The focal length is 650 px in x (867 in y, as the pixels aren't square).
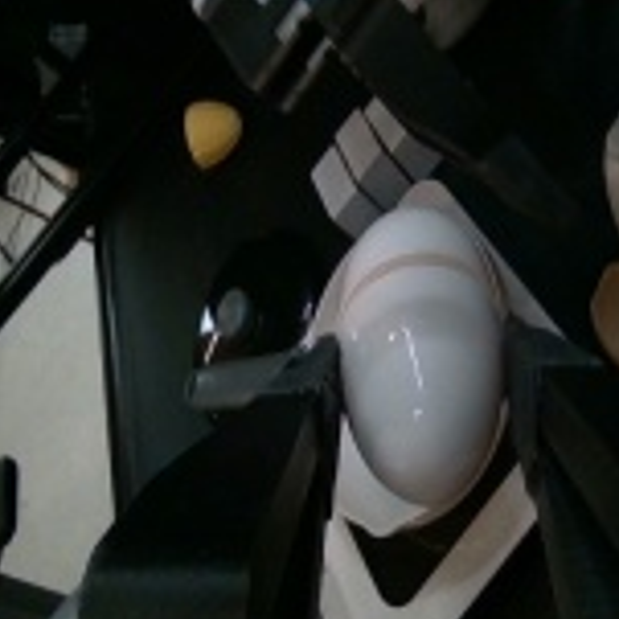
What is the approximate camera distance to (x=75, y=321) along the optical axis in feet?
6.268

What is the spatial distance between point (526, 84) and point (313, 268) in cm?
16.3

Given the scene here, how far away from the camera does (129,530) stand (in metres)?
0.082

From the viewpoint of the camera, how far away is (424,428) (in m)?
0.122

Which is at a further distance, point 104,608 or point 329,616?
point 329,616

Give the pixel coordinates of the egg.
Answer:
(420, 346)

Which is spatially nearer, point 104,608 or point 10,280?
point 104,608

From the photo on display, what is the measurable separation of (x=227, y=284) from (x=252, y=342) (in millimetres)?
53

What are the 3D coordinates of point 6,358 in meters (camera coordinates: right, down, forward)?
(-0.924, 0.111, 2.109)

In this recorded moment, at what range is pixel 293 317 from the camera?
16.64 inches

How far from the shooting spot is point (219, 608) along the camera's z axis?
0.074 m

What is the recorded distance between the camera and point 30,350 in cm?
202.0

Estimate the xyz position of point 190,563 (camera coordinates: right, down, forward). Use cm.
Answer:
(-1.3, 2.2, 7.7)

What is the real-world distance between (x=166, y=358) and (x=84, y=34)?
355 millimetres

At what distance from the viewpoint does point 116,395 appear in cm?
54.3

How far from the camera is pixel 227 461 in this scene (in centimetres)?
9.5

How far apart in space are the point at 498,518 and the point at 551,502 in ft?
0.586

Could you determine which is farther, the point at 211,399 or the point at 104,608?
the point at 211,399
